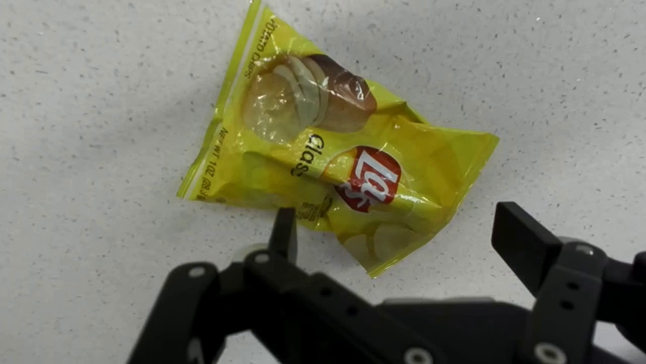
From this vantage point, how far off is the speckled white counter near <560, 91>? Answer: About 0.235m from the camera.
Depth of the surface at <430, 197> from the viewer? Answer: Its depth is about 0.222m.
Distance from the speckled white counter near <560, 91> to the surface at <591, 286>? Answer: About 0.183m apart.
